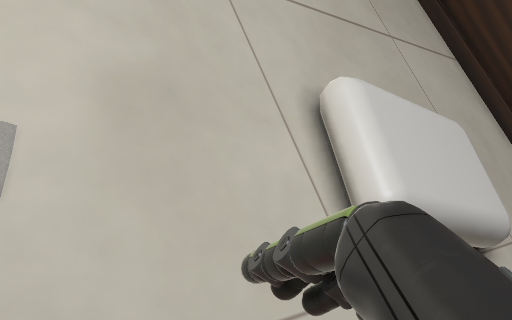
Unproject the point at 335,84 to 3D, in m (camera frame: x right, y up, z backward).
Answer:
(0.130, 0.124, -0.777)

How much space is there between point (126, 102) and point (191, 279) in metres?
0.22

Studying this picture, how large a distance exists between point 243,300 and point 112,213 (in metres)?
0.17

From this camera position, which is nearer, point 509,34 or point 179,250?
point 179,250

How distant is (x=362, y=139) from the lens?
2.338 ft

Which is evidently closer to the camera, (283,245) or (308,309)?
(283,245)

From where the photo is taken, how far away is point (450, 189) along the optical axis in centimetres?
76.8

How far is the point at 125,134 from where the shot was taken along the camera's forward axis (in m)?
0.53

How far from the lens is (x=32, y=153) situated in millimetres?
447

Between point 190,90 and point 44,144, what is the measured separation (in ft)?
0.75

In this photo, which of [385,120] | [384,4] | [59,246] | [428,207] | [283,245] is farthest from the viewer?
[384,4]

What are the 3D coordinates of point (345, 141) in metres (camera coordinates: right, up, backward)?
(0.137, 0.028, -0.727)

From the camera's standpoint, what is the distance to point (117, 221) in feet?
1.52

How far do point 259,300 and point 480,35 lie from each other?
55.39 inches

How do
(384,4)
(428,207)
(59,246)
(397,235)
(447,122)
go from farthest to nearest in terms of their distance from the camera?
(384,4), (447,122), (428,207), (59,246), (397,235)

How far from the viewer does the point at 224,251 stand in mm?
528

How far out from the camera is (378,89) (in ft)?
2.66

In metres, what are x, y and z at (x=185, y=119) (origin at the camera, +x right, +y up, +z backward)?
(-0.090, 0.052, -0.603)

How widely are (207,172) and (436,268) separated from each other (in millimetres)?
487

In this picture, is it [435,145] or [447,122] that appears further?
[447,122]

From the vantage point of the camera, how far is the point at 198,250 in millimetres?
507

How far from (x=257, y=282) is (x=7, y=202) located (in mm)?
292

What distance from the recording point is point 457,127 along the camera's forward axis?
0.95 metres
